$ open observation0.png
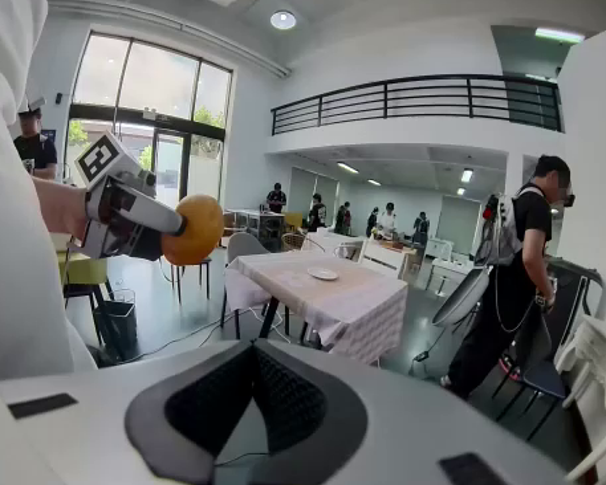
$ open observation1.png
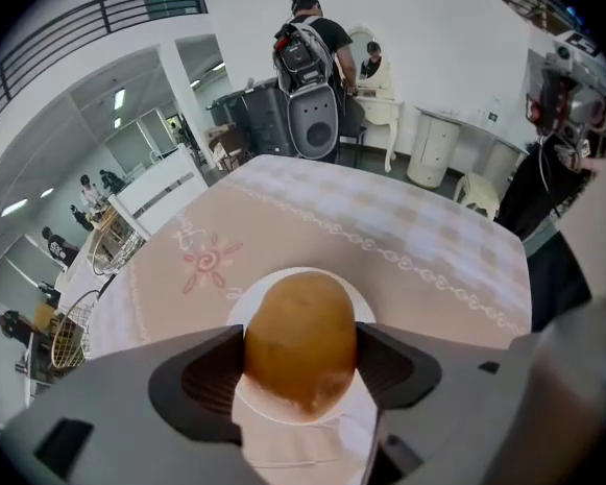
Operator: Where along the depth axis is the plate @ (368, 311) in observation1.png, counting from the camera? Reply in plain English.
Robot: Its depth is about 14 cm.
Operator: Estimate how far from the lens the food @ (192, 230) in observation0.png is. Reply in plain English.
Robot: About 19 cm.
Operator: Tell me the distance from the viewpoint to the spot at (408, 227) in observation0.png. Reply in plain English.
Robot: Maybe 653 cm.
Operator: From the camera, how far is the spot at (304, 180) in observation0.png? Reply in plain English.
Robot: 641 cm or so.
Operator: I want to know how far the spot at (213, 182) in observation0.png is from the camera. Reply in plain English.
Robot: I'd say 452 cm.
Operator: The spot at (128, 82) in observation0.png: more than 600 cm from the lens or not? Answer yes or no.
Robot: no
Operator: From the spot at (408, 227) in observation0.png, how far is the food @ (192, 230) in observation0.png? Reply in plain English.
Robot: About 733 cm, straight-line.
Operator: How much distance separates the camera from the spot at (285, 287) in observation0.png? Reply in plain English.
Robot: Approximately 81 cm.
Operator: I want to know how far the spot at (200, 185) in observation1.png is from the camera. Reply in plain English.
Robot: The camera is 59 cm from the spot at (200, 185) in observation1.png.
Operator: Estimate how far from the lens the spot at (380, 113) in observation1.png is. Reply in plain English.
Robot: Its depth is about 127 cm.
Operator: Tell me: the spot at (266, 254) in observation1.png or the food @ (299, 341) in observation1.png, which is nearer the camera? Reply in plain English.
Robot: That's the food @ (299, 341) in observation1.png.
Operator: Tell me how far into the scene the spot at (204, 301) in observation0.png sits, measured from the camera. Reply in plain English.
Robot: 190 cm from the camera.
